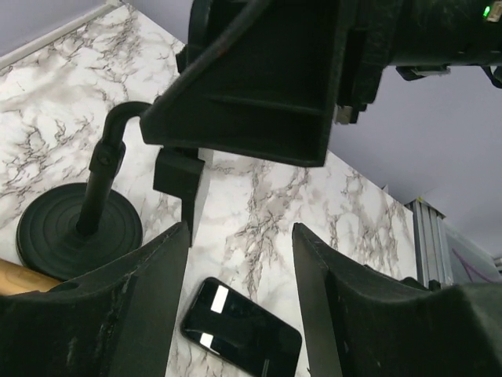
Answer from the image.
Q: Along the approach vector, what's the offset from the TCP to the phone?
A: Roughly 2.0cm.
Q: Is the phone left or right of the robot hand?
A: Left.
